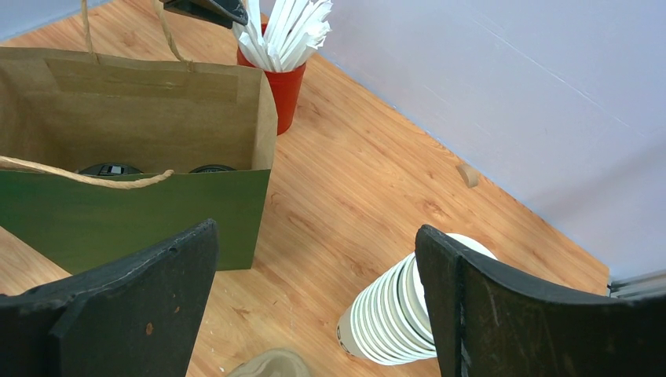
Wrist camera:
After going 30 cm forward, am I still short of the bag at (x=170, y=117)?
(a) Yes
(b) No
b
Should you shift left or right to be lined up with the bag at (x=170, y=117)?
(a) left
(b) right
a
